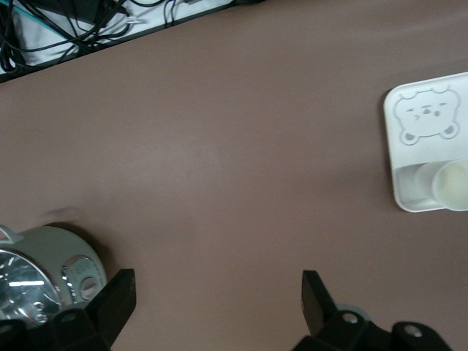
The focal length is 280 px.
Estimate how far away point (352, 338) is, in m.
0.09
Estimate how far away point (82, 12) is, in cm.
54.7
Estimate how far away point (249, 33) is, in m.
0.51
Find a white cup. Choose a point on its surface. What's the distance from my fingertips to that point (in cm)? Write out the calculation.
Where the fingertips would meet: at (218, 285), depth ≈ 16.4 cm
White cup: at (442, 179), depth ≈ 41.3 cm
Forward = object depth − fingertip depth = 41.3 − 16.4 = 24.9 cm
Right of the fingertips ≈ 31.4 cm
Down from the fingertips ≈ -6.1 cm
Distance = √(forward² + right² + down²) = √(24.9² + 31.4² + (-6.1)²) = 40.5 cm
